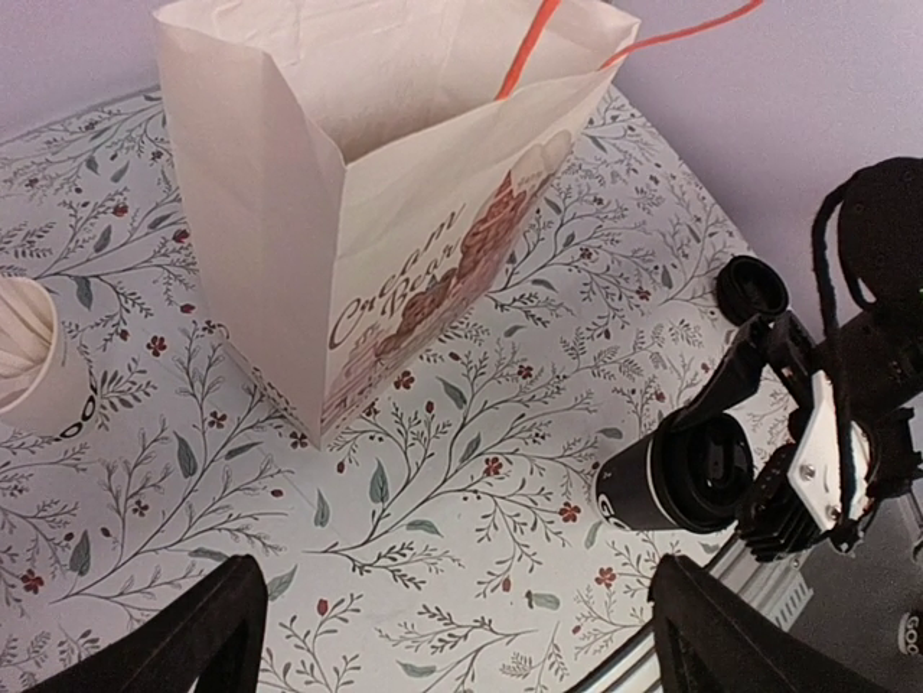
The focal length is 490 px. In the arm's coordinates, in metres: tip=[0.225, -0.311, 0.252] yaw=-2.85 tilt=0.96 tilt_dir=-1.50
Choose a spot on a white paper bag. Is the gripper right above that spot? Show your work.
White paper bag: pixel (361, 184)
Going straight down, the gripper lands at: (350, 575)
Gap right in the picture ≈ -0.030 m, after correcting for the viewing angle (in raw pixels, the point is right of the landing spot)
Gap up in the picture ≈ 0.092 m
Picture right, in the arm's axes = (cos(yaw), sin(yaw)) = (cos(-2.85), sin(-2.85)) = (-0.958, -0.287)
Picture up, in the arm's axes = (-sin(yaw), cos(yaw)) = (0.287, -0.958)
Move = gap right × picture right + gap up × picture up = -0.030 × (-0.958, -0.287) + 0.092 × (0.287, -0.958) = (0.055, -0.080) m
New position = tip + move = (0.225, -0.311) + (0.055, -0.080) = (0.280, -0.391) m
Length of the move = √(0.055² + (-0.080)²) = 0.097 m
Lined up (within 0.02 m)? 0.097 ≥ 0.02, so no
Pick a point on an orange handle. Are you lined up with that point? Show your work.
Orange handle: pixel (511, 80)
Going straight down, the gripper lands at: (350, 575)
Gap right in the picture ≈ 0.007 m
Gap up in the picture ≈ 0.131 m
Picture right, in the arm's axes = (cos(yaw), sin(yaw)) = (cos(-2.85), sin(-2.85)) = (-0.958, -0.287)
Picture up, in the arm's axes = (-sin(yaw), cos(yaw)) = (0.287, -0.958)
Move = gap right × picture right + gap up × picture up = 0.007 × (-0.958, -0.287) + 0.131 × (0.287, -0.958) = (0.031, -0.128) m
New position = tip + move = (0.225, -0.311) + (0.031, -0.128) = (0.256, -0.439) m
Length of the move = √(0.031² + (-0.128)²) = 0.132 m
Lined up (within 0.02 m)? 0.132 ≥ 0.02, so no
